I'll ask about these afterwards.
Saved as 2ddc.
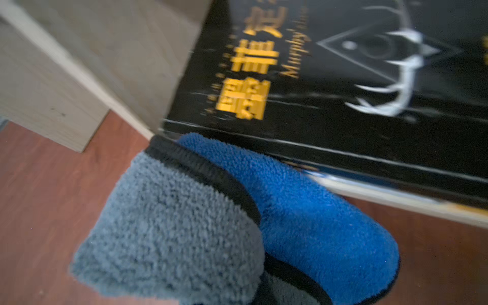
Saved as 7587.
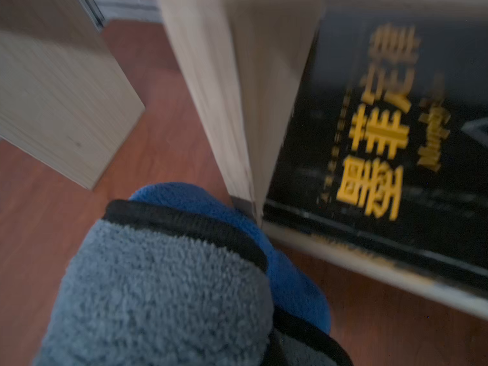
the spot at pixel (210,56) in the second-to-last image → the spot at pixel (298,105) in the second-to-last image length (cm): 7
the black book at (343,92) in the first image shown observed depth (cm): 10
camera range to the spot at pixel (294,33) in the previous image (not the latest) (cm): 12
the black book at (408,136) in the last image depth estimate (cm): 12
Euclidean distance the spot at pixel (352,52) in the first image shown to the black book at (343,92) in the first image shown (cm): 3
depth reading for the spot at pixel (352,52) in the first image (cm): 11
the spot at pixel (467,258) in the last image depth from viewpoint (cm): 10
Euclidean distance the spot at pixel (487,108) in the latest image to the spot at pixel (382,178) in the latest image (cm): 7
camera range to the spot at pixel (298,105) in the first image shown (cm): 10
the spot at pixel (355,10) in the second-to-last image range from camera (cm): 12
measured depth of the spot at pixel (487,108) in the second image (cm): 11
